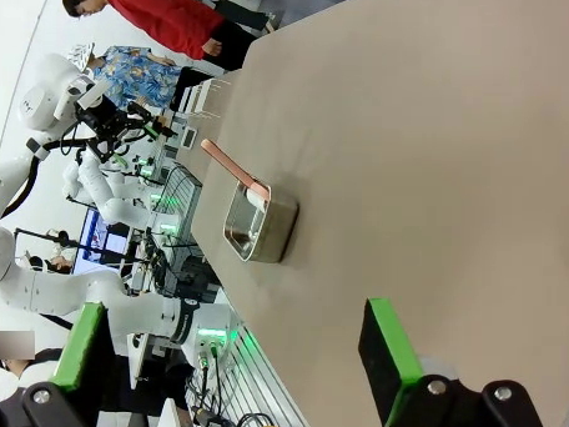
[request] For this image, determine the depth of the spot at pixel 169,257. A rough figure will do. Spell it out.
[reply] Two hundred twenty-five centimetres.
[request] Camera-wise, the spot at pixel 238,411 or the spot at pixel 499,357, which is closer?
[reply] The spot at pixel 499,357.
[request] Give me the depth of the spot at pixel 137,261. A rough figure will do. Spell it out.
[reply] Two hundred seventy-four centimetres.
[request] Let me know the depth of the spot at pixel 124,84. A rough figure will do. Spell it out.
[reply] Three hundred fifteen centimetres.
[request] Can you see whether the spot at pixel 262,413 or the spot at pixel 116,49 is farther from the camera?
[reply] The spot at pixel 116,49.
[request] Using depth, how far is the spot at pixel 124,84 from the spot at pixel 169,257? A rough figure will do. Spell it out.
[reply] One hundred sixty-two centimetres.
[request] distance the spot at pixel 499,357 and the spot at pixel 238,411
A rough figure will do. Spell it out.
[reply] Eighty-five centimetres.
